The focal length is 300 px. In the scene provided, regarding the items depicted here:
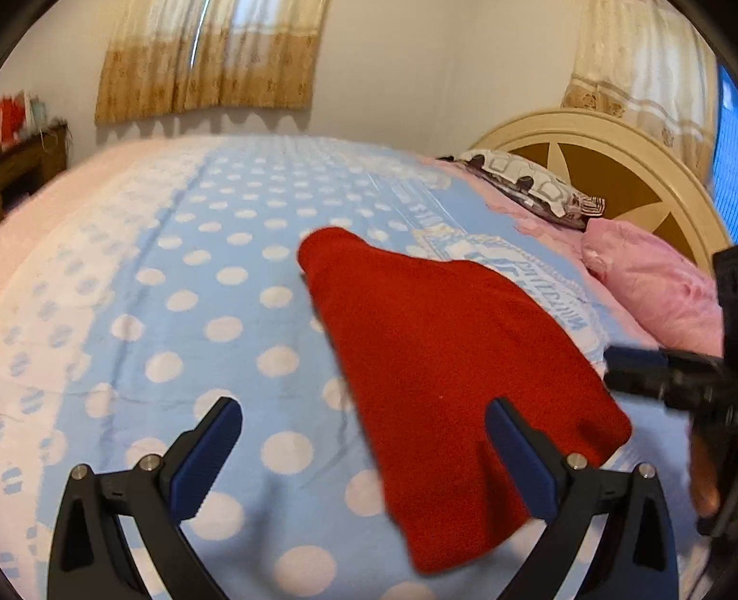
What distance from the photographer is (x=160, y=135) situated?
135.1cm

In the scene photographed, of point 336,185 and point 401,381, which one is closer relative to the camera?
point 401,381

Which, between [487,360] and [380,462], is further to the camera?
[487,360]

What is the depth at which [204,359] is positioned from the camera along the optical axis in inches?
7.43

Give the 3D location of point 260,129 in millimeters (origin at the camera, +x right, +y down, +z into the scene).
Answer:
(-705, -1142, 1610)

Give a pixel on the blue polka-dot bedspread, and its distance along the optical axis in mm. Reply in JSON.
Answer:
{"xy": [217, 295], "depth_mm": 242}

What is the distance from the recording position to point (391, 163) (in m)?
0.83

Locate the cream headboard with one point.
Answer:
(609, 156)

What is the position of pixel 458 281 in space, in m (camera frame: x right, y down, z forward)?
(0.083, -0.018, 0.266)

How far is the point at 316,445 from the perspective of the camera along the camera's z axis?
0.526 feet

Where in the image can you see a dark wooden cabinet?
(20, 166)

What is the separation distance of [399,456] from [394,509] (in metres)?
0.03

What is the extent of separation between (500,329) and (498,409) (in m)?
0.13

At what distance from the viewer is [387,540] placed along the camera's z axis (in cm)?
11.8

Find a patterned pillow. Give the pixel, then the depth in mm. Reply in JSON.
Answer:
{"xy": [528, 185], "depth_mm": 879}

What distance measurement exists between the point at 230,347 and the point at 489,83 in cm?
198.2

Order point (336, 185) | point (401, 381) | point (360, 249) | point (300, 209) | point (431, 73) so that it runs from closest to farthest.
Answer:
point (401, 381), point (360, 249), point (300, 209), point (336, 185), point (431, 73)

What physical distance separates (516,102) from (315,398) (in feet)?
5.72

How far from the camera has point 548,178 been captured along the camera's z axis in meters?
0.84

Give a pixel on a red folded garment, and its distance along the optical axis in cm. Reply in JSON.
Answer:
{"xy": [447, 372], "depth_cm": 16.8}

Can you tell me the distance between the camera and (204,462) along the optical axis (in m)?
0.07

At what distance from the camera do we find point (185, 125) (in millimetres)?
1387

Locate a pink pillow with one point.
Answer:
(657, 286)
